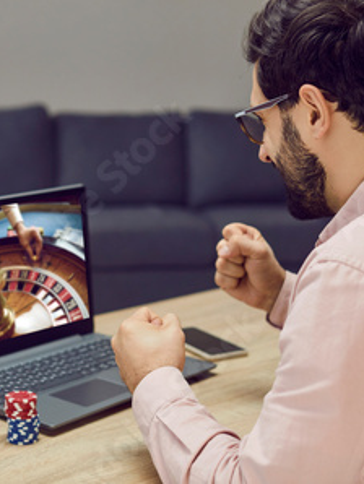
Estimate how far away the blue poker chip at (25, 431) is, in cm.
112.6
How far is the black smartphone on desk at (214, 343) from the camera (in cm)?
150.1
